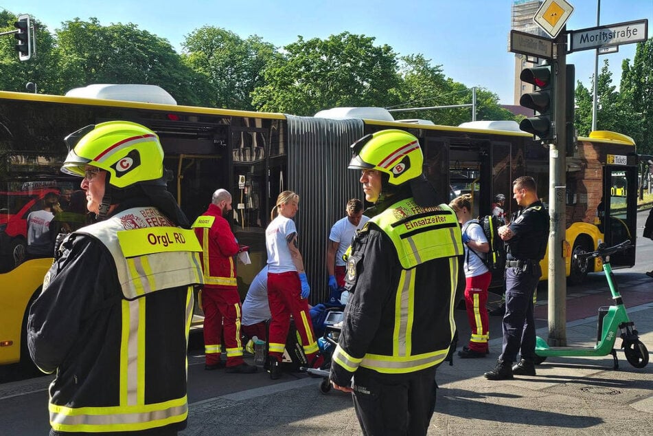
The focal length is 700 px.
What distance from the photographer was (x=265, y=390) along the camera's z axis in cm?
637

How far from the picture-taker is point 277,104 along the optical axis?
38.8m

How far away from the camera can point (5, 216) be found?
21.8 ft

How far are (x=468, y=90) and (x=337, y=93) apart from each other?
113ft

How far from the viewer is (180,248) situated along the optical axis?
270 centimetres

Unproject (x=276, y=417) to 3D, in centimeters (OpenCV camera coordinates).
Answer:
(-39, 156, 549)

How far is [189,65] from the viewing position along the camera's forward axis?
54156mm

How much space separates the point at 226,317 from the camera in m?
7.11

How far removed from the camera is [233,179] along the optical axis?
8.59 meters

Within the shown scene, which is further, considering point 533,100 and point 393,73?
point 393,73

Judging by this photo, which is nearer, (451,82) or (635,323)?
(635,323)

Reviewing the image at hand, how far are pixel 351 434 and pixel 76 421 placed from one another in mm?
2994

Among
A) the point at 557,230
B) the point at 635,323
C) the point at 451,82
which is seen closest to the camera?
the point at 557,230

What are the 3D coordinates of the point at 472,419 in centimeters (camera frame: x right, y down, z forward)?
(113, 156, 543)

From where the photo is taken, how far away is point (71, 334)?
2299 mm

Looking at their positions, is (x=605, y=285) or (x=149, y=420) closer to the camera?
(x=149, y=420)

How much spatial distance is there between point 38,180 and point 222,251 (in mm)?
1925

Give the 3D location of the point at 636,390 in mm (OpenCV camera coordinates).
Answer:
(2758, 1532, 6234)

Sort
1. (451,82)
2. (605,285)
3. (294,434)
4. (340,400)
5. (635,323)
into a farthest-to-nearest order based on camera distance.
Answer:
(451,82)
(605,285)
(635,323)
(340,400)
(294,434)

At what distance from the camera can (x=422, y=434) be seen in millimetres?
3248

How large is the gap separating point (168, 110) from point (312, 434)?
14.3 ft

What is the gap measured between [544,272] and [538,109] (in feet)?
18.8

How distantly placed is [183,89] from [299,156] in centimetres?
3747
